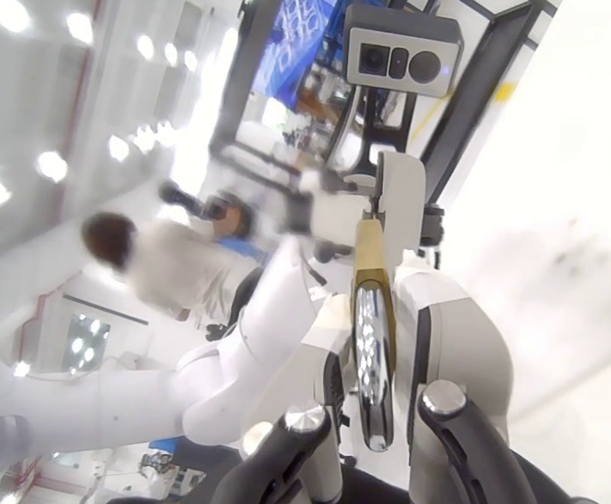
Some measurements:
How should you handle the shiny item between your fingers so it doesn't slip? Keep a firm, steady grip.
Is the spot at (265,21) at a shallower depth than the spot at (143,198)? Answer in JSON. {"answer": true}
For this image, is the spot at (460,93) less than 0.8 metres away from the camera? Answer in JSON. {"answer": false}
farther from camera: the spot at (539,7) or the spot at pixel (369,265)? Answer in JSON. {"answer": "spot at (539,7)"}
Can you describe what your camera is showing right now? A gripper holds a shiny silver and tan object, with a white robot arm, a boxy grey camera device and a blurry person in a brightly lit room behind it.
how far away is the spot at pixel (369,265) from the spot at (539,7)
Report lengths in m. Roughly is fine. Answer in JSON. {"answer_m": 1.4}
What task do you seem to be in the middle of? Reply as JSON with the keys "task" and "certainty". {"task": "holding or moving a shiny metal object with a tan part using the gripper", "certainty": "medium"}
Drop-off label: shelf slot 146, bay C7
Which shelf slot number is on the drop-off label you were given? Slot 146
